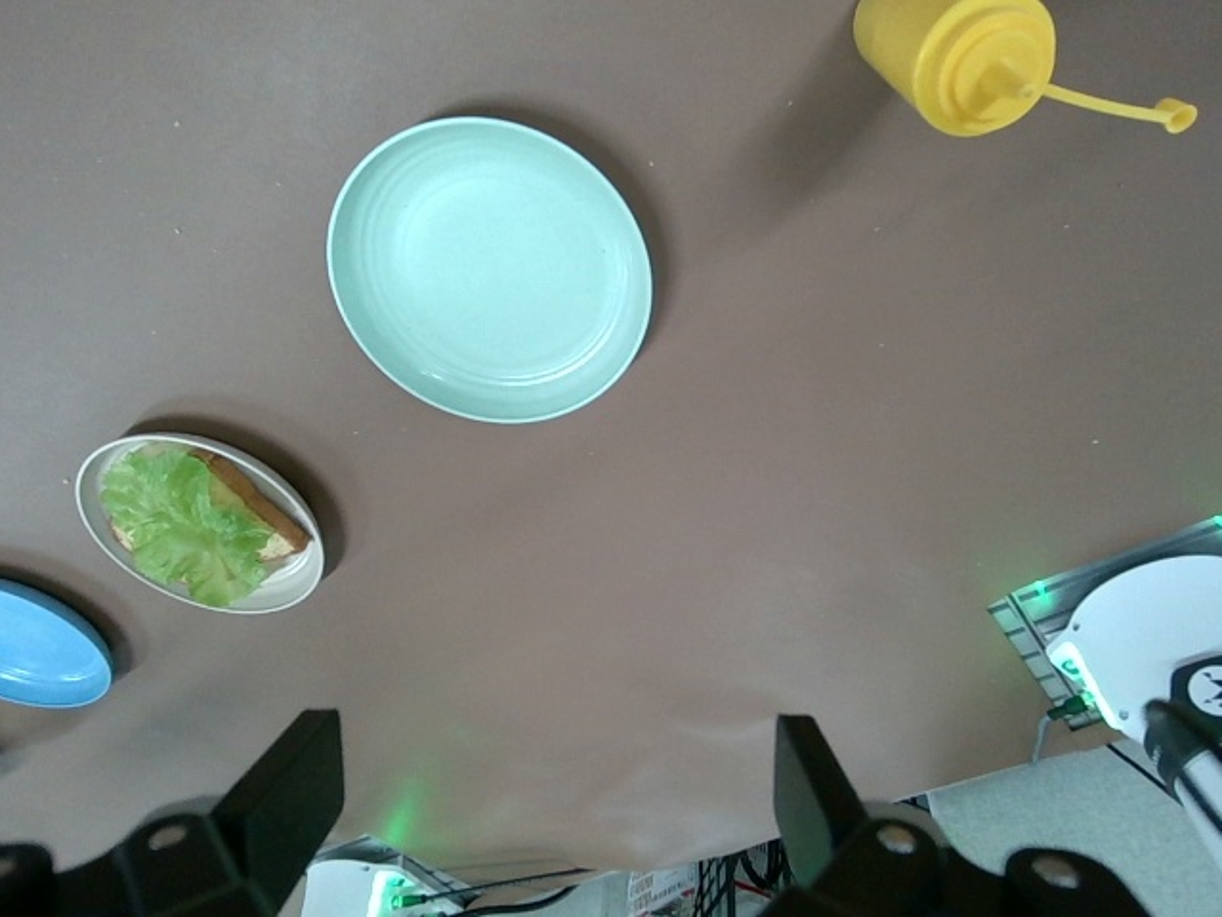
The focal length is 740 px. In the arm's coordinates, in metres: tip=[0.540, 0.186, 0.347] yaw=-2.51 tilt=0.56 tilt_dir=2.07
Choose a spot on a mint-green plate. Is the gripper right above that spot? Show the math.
Mint-green plate: pixel (489, 258)
Where the gripper would land: (637, 195)
Gap right in the picture ≈ -0.093 m
Gap up in the picture ≈ -0.040 m
Picture right, in the arm's axes = (cos(yaw), sin(yaw)) = (cos(-2.51), sin(-2.51)) = (-0.807, -0.590)
Picture up, in the arm's axes = (-sin(yaw), cos(yaw)) = (0.590, -0.807)
Move = gap right × picture right + gap up × picture up = -0.093 × (-0.807, -0.590) + (-0.040) × (0.590, -0.807) = (0.051, 0.087) m
Goal = tip + move = (0.540, 0.186) + (0.051, 0.087) = (0.591, 0.273) m
Length of the move = √(0.051² + 0.087²) = 0.101 m
Lined up (within 0.02 m)? 0.101 ≥ 0.02, so no
